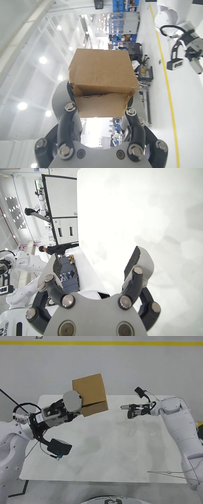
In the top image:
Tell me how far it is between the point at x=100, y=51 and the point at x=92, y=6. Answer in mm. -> My estimate is 7900 millimeters.
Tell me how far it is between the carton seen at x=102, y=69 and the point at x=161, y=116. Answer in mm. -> My estimate is 2682 millimeters.
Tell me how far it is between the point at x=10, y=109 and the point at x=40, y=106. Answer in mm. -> My estimate is 1570 millimeters.
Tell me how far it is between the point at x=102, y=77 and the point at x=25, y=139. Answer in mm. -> My estimate is 7197 millimeters.
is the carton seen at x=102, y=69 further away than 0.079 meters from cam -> Yes
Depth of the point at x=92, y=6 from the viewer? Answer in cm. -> 617.1 centimeters.
